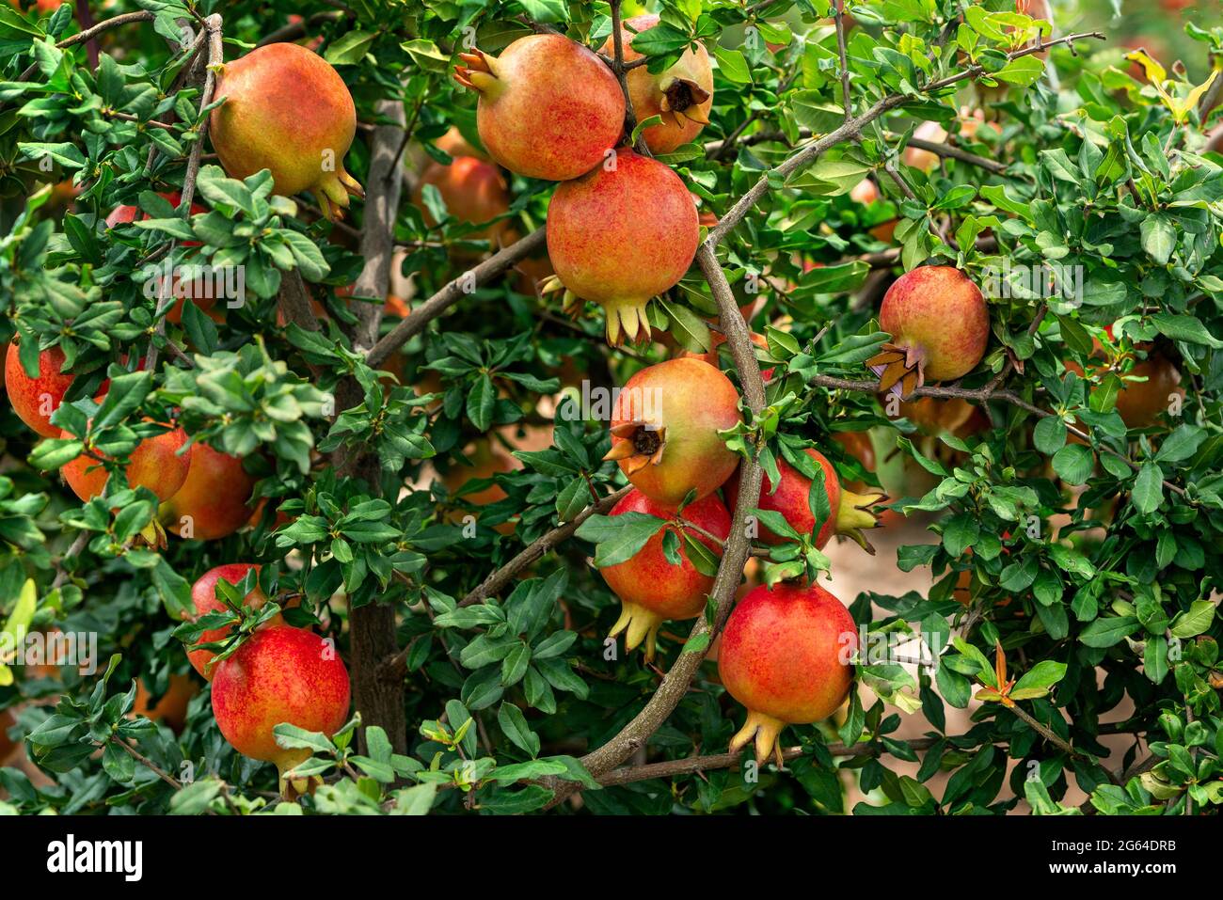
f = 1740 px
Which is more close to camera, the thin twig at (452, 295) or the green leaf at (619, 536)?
the green leaf
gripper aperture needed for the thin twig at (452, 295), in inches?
0.5 inches
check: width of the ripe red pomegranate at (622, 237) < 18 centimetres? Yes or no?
yes
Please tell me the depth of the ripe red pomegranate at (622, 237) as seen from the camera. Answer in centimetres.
94.7 centimetres
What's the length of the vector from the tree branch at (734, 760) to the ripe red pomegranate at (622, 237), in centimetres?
31.4 centimetres
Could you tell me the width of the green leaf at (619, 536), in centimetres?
2.5 centimetres
